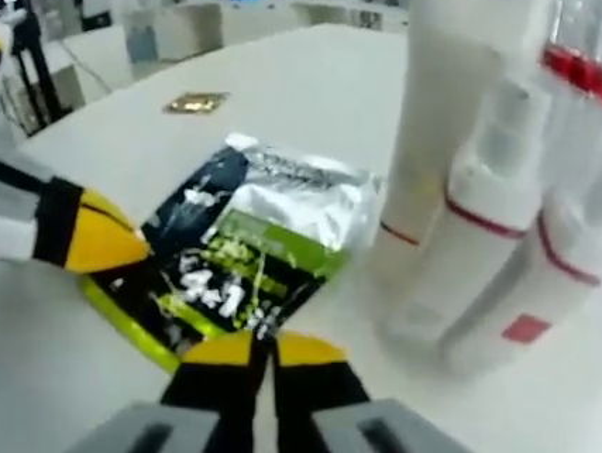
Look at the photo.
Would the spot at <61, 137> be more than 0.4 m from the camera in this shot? No.
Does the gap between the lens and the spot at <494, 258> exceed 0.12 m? No.
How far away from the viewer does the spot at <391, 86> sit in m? About 0.366 m.
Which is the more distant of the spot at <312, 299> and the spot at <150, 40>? The spot at <150, 40>.
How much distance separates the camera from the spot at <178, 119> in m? About 0.277 m.
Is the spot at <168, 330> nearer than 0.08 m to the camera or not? No.
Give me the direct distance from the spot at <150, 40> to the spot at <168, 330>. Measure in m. About 4.163 m.
